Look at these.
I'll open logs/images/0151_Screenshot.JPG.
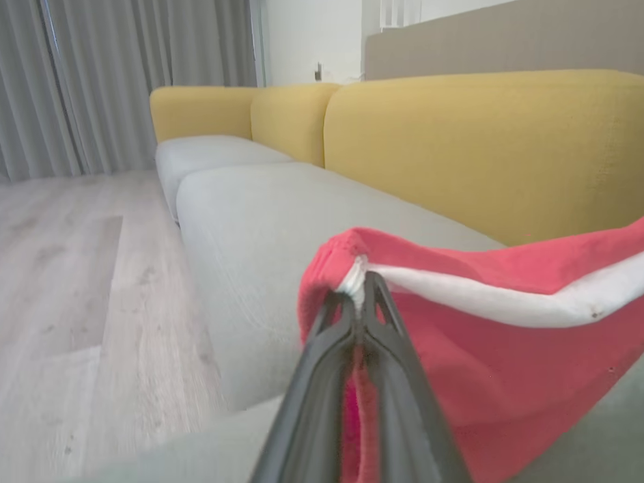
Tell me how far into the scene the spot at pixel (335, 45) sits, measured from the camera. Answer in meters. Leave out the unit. 1.88
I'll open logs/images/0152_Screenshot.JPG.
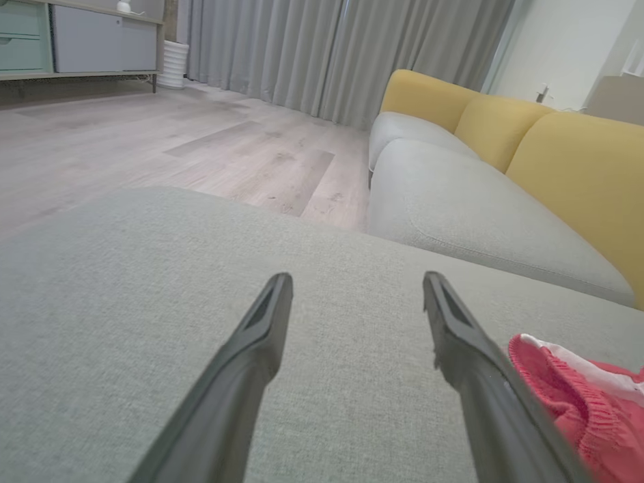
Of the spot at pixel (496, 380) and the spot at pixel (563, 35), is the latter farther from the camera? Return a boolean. True
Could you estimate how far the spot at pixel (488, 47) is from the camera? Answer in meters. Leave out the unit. 3.17
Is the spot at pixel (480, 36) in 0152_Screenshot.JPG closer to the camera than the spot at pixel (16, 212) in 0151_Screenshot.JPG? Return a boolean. False
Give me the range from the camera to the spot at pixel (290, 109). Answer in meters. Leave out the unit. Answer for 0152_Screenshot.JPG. 3.60
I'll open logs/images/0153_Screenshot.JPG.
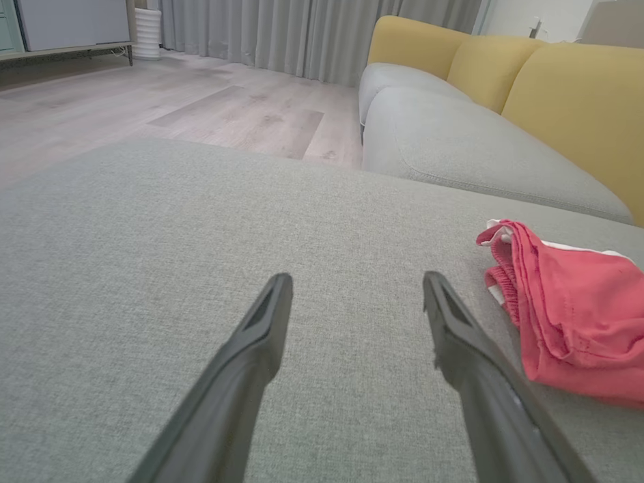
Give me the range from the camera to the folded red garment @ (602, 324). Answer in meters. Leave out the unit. 0.18
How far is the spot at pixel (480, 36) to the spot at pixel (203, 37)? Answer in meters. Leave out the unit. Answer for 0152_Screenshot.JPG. 2.76
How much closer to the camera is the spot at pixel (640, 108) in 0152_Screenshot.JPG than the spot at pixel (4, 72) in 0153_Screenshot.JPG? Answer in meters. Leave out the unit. 0.77
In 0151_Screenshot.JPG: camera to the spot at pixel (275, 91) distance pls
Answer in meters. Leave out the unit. 2.05
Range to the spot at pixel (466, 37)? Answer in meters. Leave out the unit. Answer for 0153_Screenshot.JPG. 2.43
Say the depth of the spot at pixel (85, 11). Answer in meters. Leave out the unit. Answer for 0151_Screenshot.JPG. 2.67
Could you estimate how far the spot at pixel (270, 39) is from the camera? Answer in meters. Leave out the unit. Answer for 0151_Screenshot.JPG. 2.80
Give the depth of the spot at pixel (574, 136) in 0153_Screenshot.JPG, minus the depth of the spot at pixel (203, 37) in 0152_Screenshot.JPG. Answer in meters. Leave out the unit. -2.58
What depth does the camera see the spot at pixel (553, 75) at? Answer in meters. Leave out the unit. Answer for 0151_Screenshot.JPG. 0.63
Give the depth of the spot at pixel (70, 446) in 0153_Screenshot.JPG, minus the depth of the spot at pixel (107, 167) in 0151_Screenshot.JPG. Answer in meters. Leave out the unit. -2.93
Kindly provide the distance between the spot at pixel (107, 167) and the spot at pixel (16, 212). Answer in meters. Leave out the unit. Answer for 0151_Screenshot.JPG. 1.14
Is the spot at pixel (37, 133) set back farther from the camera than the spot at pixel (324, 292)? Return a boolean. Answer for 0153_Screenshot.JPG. True
